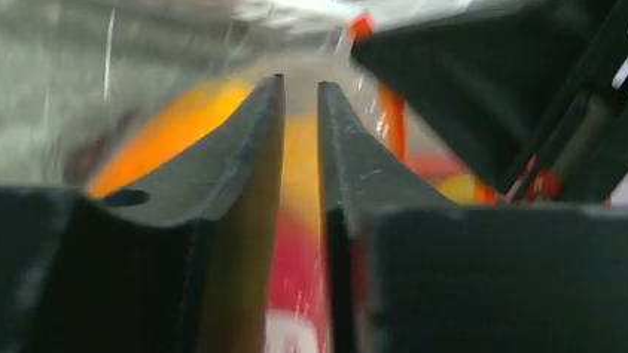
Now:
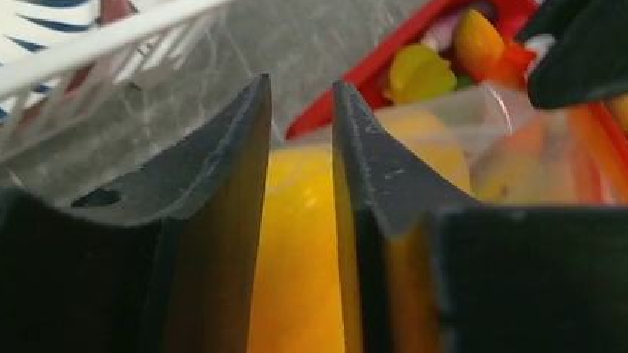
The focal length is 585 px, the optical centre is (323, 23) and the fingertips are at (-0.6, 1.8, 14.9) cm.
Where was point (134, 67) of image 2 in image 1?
[257, 16]
